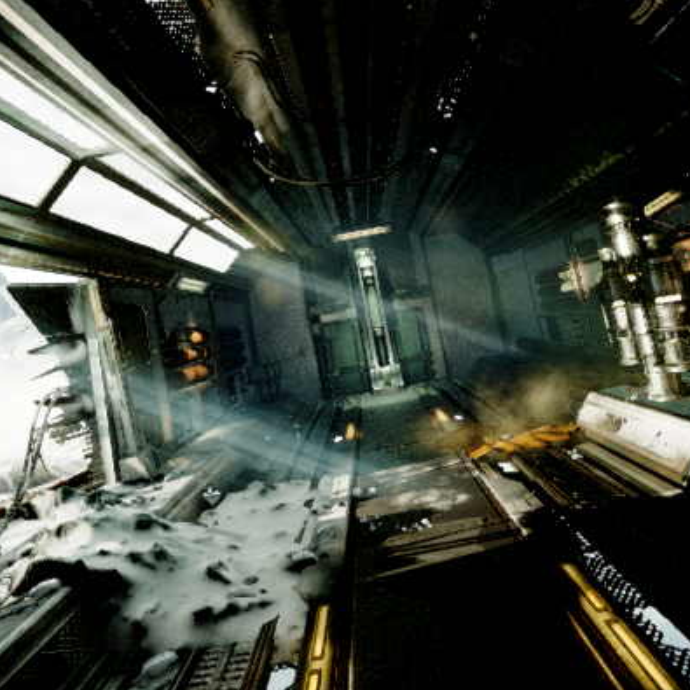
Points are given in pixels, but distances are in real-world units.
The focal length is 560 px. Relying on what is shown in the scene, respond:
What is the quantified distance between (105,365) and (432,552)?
459cm

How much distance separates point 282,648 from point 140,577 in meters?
1.34

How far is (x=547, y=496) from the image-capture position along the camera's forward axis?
19.0 ft

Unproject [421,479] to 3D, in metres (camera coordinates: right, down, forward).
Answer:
(0.92, 1.55, 7.01)

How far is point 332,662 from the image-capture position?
358cm

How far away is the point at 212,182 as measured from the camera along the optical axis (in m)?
6.92

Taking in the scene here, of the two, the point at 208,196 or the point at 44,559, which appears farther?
the point at 208,196

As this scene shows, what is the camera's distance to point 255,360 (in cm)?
1613

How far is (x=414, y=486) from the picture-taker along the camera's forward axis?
6788 mm

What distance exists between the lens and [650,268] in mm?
6142

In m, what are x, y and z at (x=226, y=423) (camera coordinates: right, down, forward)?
(-2.41, 1.52, 11.76)

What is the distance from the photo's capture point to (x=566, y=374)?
995 centimetres

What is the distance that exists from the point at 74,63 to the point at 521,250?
1395 centimetres

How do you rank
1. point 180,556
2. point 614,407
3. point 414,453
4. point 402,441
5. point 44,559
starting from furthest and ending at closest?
point 402,441
point 414,453
point 614,407
point 180,556
point 44,559

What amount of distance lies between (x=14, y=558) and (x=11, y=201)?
3182mm

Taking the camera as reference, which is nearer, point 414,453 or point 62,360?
point 62,360

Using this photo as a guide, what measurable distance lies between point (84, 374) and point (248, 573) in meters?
4.17

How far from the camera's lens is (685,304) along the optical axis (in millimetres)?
6106

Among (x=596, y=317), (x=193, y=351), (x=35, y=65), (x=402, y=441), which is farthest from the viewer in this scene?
(x=596, y=317)

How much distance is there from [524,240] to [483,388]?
11.6ft

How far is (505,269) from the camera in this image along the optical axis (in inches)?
620

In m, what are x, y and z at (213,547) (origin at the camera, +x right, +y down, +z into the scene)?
(-1.16, 1.76, 5.31)

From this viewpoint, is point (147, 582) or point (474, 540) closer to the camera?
point (147, 582)
